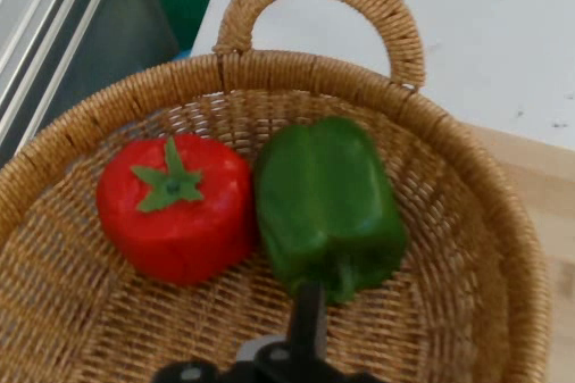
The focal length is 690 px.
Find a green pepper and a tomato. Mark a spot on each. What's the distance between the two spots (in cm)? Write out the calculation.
Green pepper: pixel (325, 207), depth ≈ 31.1 cm
Tomato: pixel (175, 207), depth ≈ 32.0 cm
Difference in the image plane ≈ 7.0 cm
Depth difference = 32.0 − 31.1 = 0.9 cm
Distance = √(difference in the image plane² + depth difference²) = √(7.0² + 0.9²) = 7.1 cm
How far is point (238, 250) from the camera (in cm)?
34.5
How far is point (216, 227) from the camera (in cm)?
32.2
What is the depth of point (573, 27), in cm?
46.4
